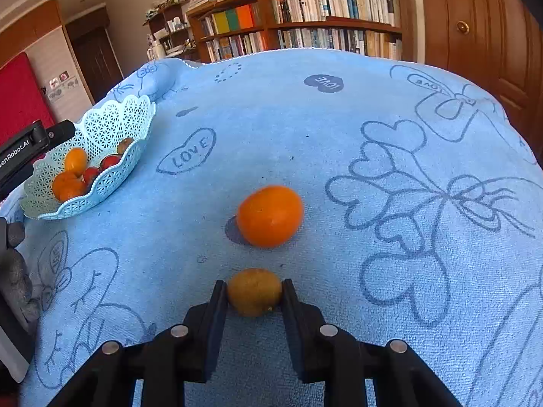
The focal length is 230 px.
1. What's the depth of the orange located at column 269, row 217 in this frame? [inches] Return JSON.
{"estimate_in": 5}
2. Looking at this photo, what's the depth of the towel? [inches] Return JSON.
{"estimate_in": 5}
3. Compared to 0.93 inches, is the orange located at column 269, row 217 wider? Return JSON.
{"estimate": true}
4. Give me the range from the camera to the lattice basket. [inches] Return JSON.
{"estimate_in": 11}
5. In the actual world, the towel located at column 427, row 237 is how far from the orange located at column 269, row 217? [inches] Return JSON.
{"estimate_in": 4}
